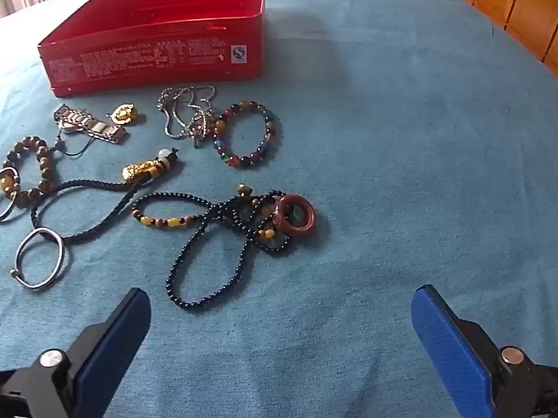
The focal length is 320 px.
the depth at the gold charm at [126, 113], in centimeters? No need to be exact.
approx. 26 cm
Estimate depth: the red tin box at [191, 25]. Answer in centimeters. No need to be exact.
approx. 26 cm
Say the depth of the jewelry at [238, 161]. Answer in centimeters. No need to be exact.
approx. 24 cm
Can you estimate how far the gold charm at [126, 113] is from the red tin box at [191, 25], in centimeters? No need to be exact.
approx. 10 cm
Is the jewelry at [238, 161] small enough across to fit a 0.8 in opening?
no
